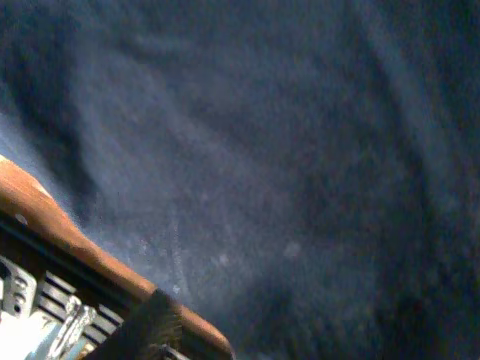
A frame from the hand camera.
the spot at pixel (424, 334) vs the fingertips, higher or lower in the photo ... lower
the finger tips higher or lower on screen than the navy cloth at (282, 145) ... lower
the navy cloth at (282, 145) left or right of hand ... right
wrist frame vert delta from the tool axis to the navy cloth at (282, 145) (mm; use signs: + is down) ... -26
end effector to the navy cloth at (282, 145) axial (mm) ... 61
